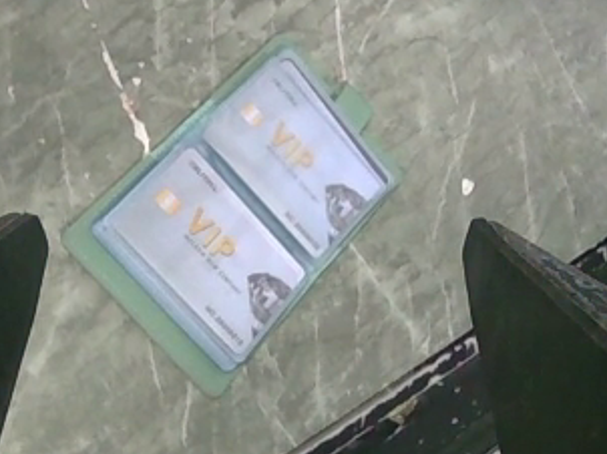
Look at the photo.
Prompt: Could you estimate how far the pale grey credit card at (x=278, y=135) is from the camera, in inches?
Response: 15.5

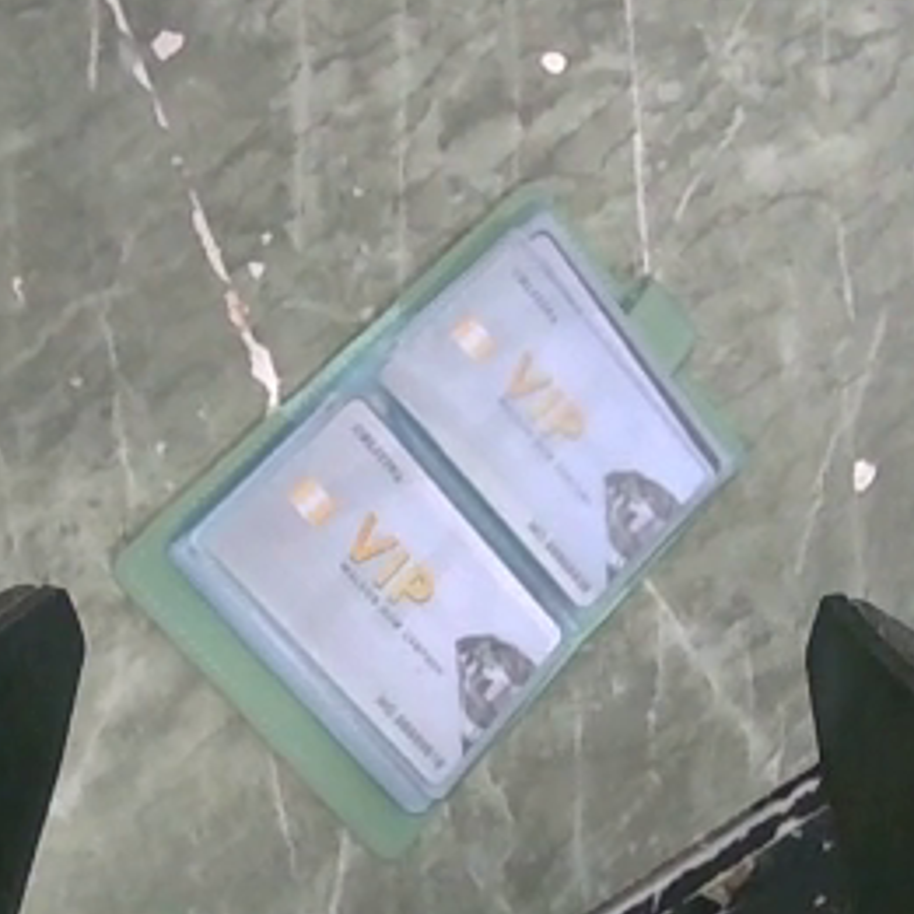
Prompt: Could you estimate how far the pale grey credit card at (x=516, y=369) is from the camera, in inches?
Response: 14.4

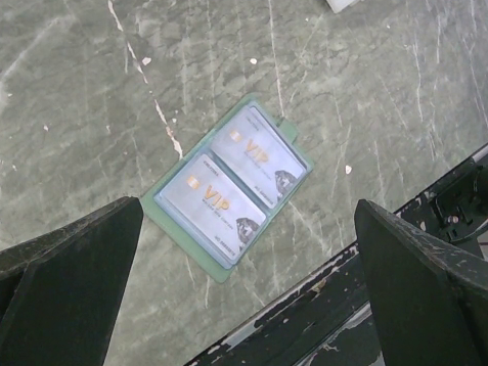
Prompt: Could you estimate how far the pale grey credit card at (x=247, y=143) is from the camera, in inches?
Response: 15.1

